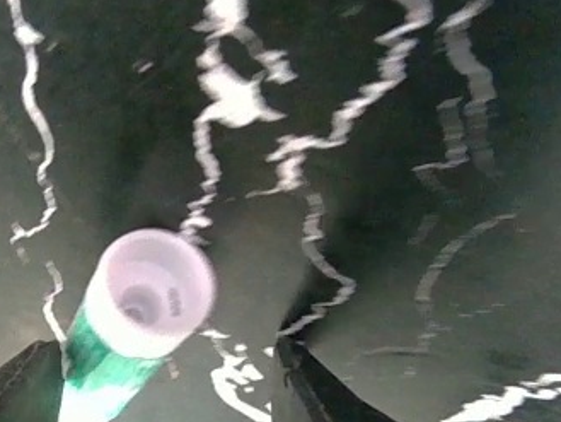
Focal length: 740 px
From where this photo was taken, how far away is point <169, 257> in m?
0.13
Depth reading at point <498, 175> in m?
0.10
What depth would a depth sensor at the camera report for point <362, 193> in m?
0.11
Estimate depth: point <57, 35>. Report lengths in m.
0.10
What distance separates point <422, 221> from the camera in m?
0.11
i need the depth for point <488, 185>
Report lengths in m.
0.10
